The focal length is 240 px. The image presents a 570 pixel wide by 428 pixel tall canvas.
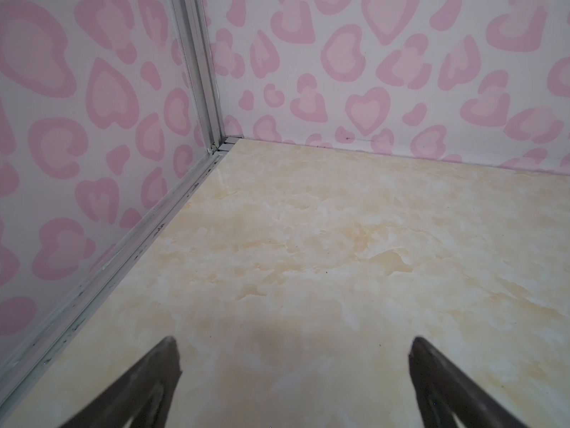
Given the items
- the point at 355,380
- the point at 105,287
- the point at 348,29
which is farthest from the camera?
the point at 348,29

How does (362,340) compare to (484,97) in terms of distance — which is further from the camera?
(484,97)

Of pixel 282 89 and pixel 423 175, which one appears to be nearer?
pixel 423 175

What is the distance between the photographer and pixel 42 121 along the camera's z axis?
0.787 ft

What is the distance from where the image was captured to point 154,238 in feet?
0.98

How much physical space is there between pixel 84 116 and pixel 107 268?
0.562ft

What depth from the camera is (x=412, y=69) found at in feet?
1.18

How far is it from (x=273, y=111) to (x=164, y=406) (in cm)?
44.3

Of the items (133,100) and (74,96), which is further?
(133,100)

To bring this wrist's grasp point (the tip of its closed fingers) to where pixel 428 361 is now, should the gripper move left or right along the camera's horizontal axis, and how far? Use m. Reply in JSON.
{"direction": "right", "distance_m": 0.047}

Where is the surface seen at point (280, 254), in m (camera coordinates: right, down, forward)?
(-0.005, 0.041, 0.263)

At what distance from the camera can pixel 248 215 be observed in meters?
0.31

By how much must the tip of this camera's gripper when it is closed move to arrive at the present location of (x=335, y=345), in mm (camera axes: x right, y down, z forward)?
(40, 50, 101)

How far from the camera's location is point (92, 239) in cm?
30.2

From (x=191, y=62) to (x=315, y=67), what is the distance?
0.21 metres

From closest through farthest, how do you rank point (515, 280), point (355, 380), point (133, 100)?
point (355, 380) → point (515, 280) → point (133, 100)

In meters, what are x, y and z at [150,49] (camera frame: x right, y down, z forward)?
(-0.188, -0.217, 0.342)

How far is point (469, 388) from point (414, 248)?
0.22 meters

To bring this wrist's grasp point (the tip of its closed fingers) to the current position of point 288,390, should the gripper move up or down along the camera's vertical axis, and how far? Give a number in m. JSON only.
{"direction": "down", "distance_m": 0.069}

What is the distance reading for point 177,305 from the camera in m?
0.22

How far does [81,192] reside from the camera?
0.28 m

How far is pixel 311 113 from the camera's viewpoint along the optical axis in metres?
0.44

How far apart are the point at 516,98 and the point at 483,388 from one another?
0.39 m

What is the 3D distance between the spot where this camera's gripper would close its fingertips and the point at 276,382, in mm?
107

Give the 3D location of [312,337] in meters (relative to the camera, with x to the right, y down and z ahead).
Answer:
(0.023, 0.096, 0.200)

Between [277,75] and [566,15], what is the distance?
15.16 inches

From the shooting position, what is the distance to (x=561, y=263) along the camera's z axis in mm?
245
